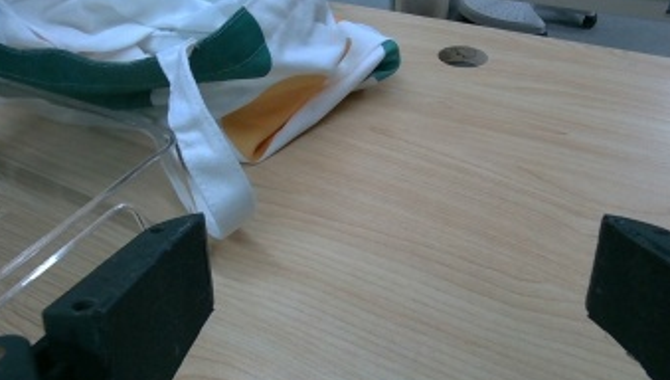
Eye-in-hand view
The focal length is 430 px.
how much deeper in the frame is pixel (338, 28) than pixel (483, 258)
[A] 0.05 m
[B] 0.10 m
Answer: B
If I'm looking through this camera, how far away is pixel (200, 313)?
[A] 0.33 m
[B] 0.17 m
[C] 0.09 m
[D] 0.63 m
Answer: C
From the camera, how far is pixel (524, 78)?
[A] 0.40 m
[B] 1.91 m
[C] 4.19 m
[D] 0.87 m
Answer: A
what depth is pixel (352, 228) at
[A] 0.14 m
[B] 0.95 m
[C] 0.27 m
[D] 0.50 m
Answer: C
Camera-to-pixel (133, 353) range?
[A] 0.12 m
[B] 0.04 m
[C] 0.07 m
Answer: C
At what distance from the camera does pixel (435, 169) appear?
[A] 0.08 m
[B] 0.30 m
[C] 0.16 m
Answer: B
